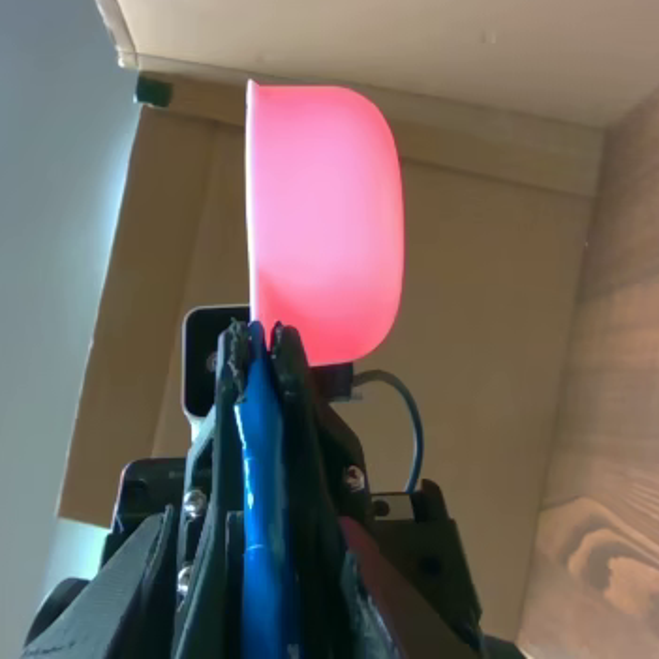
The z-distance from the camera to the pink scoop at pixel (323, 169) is 0.14 m.
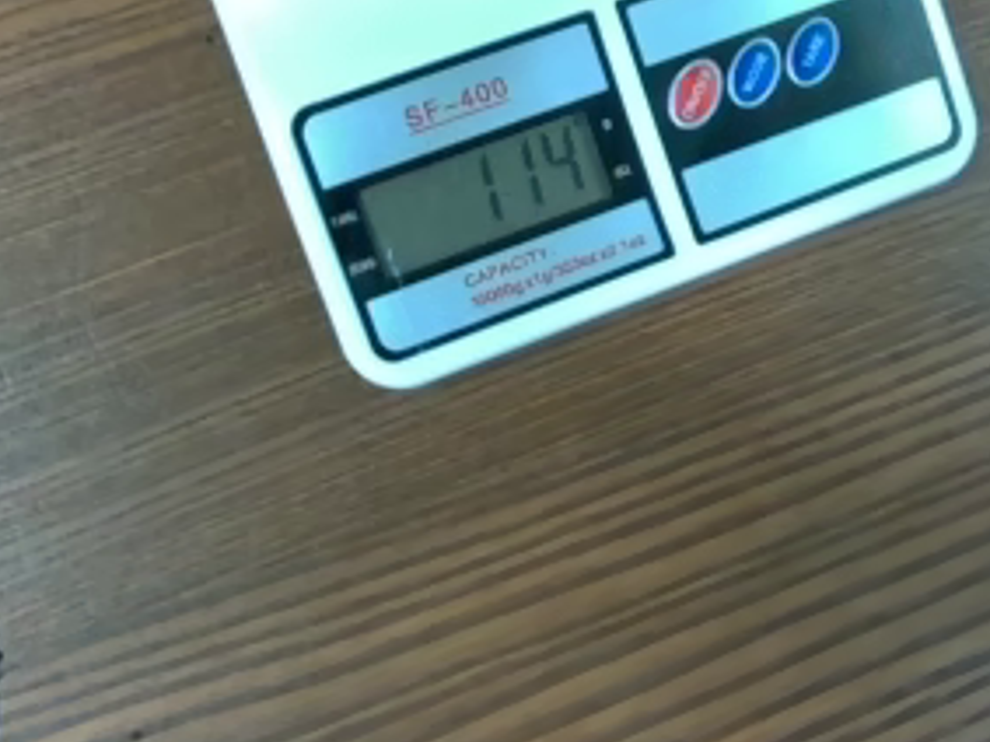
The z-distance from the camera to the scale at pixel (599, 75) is 0.24 m.
